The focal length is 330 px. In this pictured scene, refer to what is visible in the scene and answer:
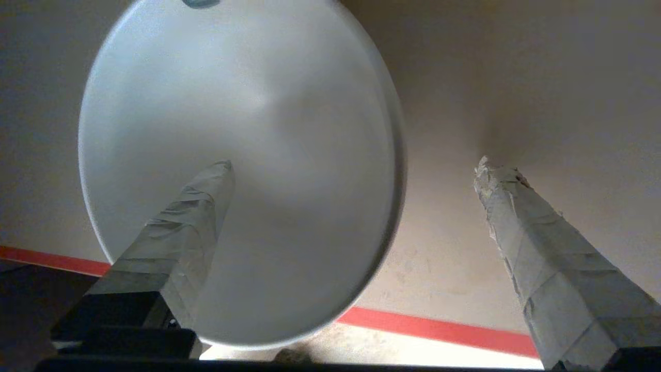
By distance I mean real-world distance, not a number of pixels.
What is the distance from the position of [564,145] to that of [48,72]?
28.5 centimetres

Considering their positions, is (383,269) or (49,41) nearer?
(383,269)

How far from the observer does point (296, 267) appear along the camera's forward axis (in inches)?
4.91

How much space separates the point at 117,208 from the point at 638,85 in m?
0.196

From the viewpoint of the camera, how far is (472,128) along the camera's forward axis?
0.453ft

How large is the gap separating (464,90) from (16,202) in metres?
0.296

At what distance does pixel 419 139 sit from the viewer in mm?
146

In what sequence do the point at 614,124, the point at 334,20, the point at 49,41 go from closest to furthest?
the point at 334,20, the point at 614,124, the point at 49,41

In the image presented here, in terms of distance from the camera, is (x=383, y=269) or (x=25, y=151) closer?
(x=383, y=269)

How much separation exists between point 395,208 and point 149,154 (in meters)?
0.103

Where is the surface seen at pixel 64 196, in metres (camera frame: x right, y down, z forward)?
(-0.173, 0.005, 0.213)

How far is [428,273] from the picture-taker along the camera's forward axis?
0.146 m

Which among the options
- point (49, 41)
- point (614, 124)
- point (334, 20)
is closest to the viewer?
point (334, 20)

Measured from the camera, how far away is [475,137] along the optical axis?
0.138 meters

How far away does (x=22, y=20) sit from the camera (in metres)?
0.208

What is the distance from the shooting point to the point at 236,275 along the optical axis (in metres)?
0.126

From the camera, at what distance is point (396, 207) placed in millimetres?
83

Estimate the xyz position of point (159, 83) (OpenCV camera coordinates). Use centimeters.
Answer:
(-6.6, -4.1, 12.8)

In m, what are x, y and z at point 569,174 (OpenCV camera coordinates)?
(0.093, -0.005, 0.128)

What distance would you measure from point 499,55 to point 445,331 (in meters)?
0.117

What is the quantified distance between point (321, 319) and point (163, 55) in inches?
4.29

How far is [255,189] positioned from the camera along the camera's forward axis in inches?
5.78
